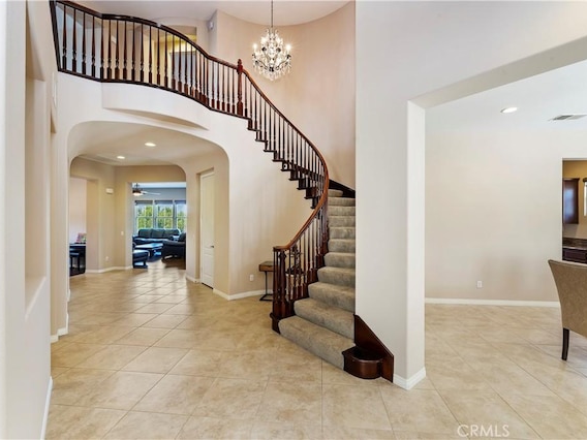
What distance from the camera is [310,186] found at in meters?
5.63

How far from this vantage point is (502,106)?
11.8 feet

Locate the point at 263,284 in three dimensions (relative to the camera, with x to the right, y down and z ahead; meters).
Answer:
(-0.59, 1.24, 5.29)

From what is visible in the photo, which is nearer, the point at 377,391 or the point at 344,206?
the point at 377,391

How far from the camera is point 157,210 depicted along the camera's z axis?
13266 millimetres

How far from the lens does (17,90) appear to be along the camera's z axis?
1.11 meters

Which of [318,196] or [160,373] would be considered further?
[318,196]

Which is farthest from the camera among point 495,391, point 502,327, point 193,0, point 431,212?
point 193,0

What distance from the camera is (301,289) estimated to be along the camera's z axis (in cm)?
367

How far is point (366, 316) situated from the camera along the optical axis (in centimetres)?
268

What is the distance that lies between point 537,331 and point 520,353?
0.93m

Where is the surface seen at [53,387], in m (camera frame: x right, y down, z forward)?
(-2.00, 1.39, 2.28)

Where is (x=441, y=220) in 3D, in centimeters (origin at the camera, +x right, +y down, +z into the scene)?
(254, 1, 471)

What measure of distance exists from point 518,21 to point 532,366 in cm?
301

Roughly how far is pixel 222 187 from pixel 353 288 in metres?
3.12

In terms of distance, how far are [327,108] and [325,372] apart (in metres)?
5.62

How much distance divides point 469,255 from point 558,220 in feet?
4.86

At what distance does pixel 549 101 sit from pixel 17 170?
5.03m

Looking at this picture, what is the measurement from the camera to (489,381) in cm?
244

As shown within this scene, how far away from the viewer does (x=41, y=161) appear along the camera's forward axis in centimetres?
200

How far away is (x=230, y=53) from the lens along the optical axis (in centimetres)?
623

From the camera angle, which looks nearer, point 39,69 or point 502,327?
point 39,69

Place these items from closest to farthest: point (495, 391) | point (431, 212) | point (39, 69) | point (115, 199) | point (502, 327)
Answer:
point (39, 69) < point (495, 391) < point (502, 327) < point (431, 212) < point (115, 199)
